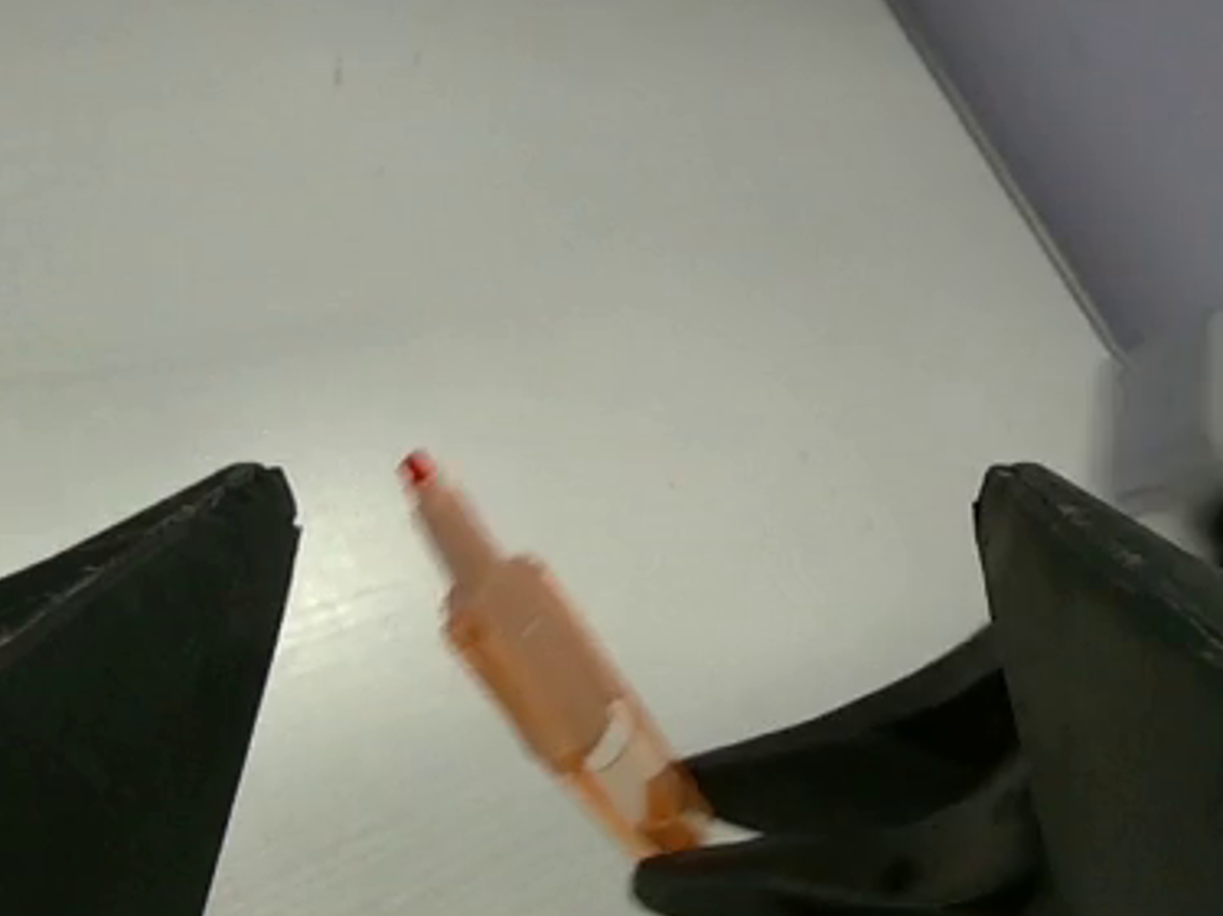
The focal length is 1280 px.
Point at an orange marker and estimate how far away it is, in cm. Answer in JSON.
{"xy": [516, 630], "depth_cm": 28.0}
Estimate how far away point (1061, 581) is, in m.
0.119
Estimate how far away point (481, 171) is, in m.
0.561
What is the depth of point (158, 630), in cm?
11.2
